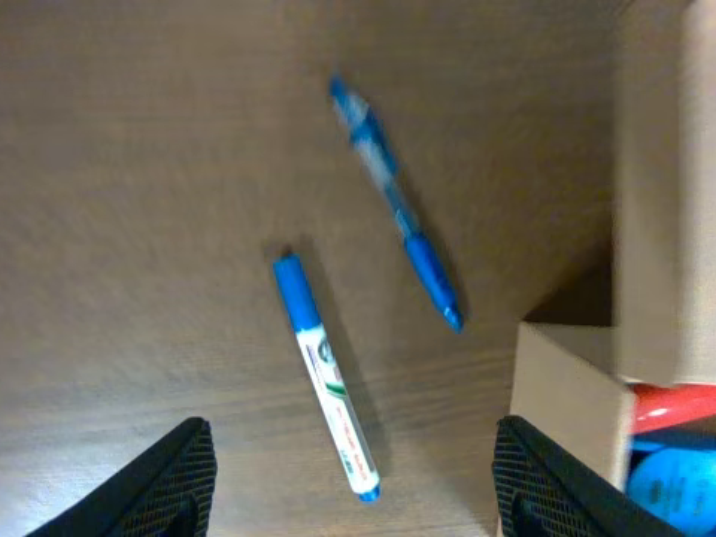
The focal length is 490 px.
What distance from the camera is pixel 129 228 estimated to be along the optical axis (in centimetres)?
25.3

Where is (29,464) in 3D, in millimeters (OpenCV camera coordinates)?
(-183, 109, 268)

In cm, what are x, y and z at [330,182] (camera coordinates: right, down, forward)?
(-1.4, -4.5, 25.2)

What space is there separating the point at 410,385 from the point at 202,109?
0.599 feet

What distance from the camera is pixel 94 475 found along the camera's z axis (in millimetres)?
269

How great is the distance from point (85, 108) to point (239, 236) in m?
0.101

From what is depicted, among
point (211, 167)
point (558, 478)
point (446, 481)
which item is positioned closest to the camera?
point (558, 478)

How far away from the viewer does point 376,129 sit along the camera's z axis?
9.68 inches

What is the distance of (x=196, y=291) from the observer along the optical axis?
0.846 ft

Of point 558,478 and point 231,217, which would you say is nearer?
point 558,478

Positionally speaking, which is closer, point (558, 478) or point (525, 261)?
point (558, 478)

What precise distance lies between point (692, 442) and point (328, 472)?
0.193 meters

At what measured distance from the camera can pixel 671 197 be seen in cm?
16.7

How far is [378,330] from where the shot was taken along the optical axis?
26.2cm

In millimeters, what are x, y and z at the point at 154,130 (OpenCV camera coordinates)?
(-104, -71, 248)

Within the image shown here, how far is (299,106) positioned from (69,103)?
0.117 metres

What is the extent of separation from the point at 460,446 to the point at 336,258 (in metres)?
0.127

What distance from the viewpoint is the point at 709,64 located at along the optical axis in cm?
16.8

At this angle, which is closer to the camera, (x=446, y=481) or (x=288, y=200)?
(x=288, y=200)

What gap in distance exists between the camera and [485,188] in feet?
0.834

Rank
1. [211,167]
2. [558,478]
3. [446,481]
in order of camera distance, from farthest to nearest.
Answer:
[446,481] > [211,167] > [558,478]

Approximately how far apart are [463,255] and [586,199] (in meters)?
0.072

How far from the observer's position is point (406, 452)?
271 mm
